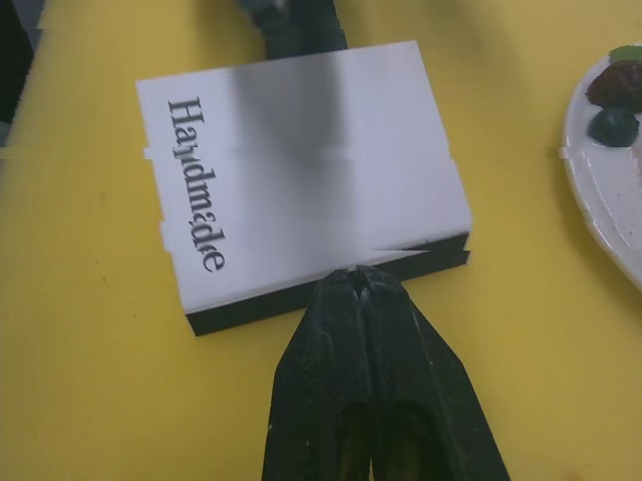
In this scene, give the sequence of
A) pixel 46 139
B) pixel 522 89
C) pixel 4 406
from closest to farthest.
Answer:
1. pixel 4 406
2. pixel 46 139
3. pixel 522 89

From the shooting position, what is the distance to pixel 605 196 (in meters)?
0.12

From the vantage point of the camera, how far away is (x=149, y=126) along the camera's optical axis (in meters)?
0.11

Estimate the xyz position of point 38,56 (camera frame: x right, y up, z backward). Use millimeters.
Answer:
(-102, 66, -139)

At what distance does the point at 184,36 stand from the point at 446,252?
0.411 ft

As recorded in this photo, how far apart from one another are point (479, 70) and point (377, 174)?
0.253 feet

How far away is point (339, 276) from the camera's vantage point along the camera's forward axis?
8.8cm

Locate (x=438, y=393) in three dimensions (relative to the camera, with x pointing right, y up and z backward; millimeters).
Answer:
(18, -24, -60)

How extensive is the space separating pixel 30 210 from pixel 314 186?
0.09 metres

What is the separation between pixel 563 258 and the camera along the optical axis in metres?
0.12

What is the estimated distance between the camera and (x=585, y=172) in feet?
0.41

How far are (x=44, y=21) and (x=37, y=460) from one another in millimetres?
149

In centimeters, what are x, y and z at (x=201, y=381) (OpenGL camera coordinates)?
(-3.2, -3.8, -10.5)

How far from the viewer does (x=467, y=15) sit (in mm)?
162

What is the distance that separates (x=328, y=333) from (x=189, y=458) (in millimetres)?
60

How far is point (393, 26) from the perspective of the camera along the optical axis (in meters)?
0.16

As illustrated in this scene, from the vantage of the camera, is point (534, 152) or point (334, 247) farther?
point (534, 152)

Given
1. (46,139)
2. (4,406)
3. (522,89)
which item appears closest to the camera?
(4,406)

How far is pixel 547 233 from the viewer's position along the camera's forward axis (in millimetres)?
128

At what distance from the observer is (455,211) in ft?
0.36

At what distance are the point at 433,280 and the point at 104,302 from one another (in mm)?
96

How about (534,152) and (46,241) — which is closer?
(46,241)

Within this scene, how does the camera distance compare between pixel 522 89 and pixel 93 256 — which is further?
pixel 522 89
